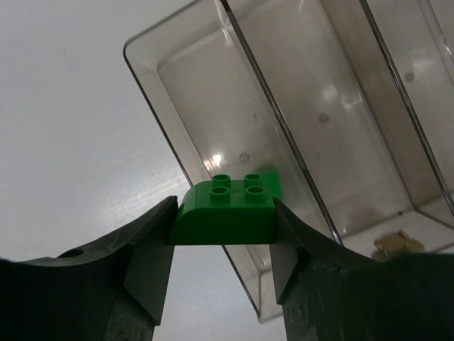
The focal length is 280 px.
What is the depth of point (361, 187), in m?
0.252
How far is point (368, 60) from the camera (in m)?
0.233
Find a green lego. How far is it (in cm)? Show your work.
Position in the image: (224, 211)
Endpoints: (179, 209), (274, 207)
Size in pixels = √((274 − 179)² + (209 − 207)²) = 95 px
Actual size ≈ 4.2 cm
Depth = focal length × actual size / size in pixels = 280 × 4.2 / 95 = 12.4 cm
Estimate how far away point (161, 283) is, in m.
0.120
